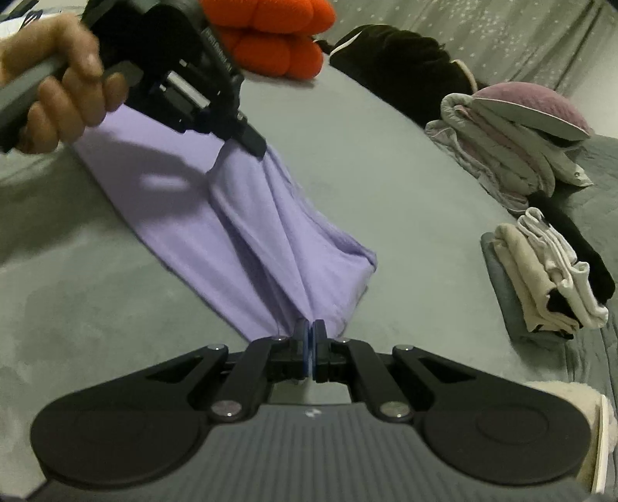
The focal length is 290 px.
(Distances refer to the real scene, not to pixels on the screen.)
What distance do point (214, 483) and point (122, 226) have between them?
0.20m

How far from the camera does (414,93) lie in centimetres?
91.6

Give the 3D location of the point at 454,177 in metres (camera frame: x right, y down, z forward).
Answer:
(0.383, -0.207, 0.682)

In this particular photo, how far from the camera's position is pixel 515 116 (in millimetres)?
664

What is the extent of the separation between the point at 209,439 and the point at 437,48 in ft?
3.96

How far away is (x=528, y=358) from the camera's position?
30.7cm

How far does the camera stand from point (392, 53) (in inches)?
34.01

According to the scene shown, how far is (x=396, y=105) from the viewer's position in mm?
988

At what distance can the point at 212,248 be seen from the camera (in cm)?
20.0

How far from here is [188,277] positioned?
0.18 m

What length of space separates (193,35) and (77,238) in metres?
0.15

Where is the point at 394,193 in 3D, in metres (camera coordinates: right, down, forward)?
(0.126, -0.092, 0.414)

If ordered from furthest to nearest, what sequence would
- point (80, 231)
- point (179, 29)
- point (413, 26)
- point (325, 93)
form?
point (413, 26) → point (325, 93) → point (80, 231) → point (179, 29)

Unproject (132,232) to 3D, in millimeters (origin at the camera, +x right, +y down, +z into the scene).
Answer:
(-128, -16, 175)

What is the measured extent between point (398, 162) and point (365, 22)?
90.01 inches

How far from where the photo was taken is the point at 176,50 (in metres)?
0.13

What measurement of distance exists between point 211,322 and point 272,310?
40 millimetres

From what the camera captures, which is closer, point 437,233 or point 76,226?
point 76,226

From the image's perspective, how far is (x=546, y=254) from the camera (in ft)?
0.98

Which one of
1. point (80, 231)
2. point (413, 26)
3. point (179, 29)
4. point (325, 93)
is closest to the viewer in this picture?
point (179, 29)

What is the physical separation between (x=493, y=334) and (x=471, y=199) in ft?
1.43

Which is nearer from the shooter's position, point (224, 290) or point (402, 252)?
point (224, 290)
